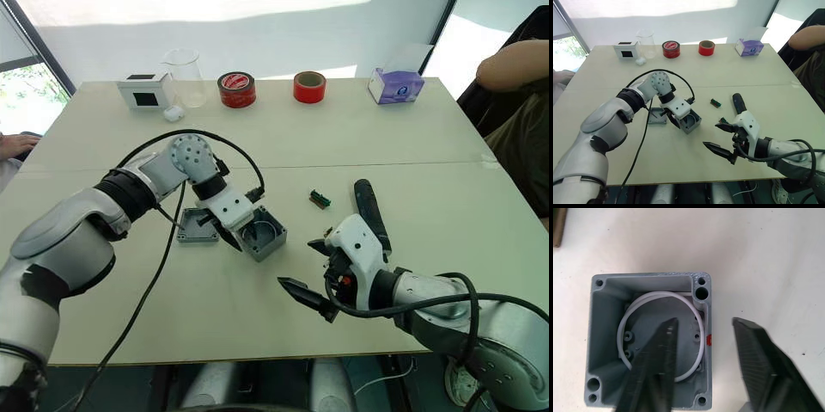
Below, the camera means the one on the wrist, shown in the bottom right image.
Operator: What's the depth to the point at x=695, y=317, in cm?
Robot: 11.6
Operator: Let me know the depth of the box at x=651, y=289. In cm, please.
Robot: 11.8
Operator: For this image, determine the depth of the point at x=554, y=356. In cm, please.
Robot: 13.1
